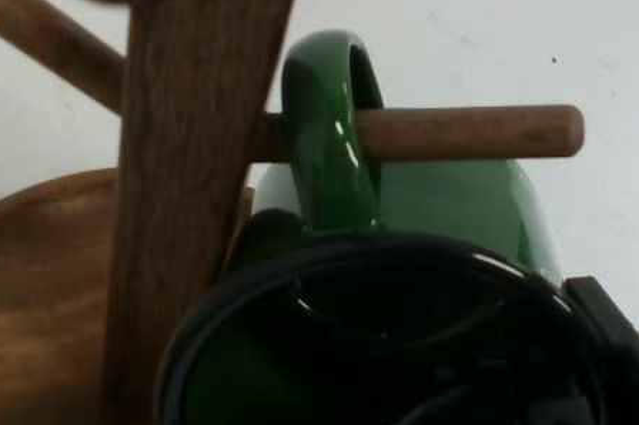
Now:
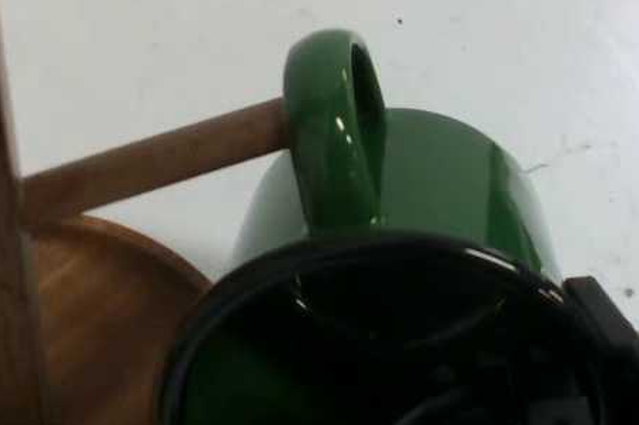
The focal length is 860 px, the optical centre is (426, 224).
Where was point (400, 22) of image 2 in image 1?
[554, 61]
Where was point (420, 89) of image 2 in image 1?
hidden
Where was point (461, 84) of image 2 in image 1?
[610, 130]
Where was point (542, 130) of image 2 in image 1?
out of view
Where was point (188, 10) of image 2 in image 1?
[359, 25]
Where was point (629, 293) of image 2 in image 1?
out of view
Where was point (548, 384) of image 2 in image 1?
on the gripper
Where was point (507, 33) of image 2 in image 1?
out of view
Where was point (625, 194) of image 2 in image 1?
out of view
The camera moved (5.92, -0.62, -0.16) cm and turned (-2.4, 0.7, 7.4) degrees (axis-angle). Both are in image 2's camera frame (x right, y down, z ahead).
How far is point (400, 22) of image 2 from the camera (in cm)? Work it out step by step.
In image 1: (554, 61)
Lens distortion: small
Without the rotation = (554, 61) rotated by (2.4, -0.7, -7.4) degrees = (520, 9)
Parallax in x = 520 − 400 = 120 px
Pixels from centre = 520 − 426 = 94 px
Depth = (focal length × move right − pixels from centre × move ahead) ÷ parallax = (860 × 5.92 − 94 × (-0.16)) ÷ 120 = (5091.2 − (-15.04)) ÷ 120 = 5106.24 ÷ 120 = 42.6 cm
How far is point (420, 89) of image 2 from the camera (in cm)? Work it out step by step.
In image 1: hidden, so can't triangulate
Estimated depth ≈ 40.9 cm
